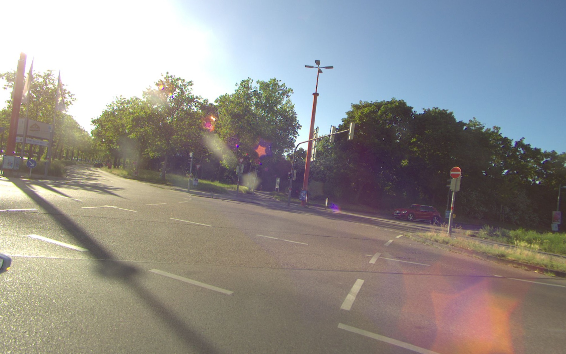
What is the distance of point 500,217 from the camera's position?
1561 inches

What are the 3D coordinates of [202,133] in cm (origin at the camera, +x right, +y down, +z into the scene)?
(-1171, -708, 4166)

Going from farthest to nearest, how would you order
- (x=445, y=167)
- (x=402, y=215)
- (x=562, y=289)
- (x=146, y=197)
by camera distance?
(x=445, y=167), (x=402, y=215), (x=146, y=197), (x=562, y=289)

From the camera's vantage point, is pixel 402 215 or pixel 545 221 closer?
pixel 402 215

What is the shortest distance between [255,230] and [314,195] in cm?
2796

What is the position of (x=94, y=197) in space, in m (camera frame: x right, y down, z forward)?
(-7.83, 0.51, 11.98)

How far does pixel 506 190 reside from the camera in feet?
131

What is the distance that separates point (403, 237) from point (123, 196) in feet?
42.9

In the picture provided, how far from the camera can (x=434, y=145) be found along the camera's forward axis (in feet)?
111

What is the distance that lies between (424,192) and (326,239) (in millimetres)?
35216

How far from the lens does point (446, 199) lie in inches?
1534

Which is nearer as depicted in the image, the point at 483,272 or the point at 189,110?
the point at 483,272

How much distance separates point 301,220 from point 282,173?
127 ft

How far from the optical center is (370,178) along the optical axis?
3389 cm

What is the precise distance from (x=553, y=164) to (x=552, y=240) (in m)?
41.3

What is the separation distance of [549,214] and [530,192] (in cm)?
378

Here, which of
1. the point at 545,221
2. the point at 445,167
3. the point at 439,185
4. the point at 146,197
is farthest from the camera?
the point at 545,221

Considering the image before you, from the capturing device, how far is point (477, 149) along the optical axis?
32860 mm

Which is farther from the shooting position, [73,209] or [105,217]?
[73,209]

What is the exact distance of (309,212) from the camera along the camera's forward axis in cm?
2107

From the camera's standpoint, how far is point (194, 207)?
1312 cm

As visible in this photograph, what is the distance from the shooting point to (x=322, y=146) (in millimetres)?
75562

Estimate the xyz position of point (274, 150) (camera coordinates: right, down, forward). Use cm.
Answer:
(-154, -552, 4805)
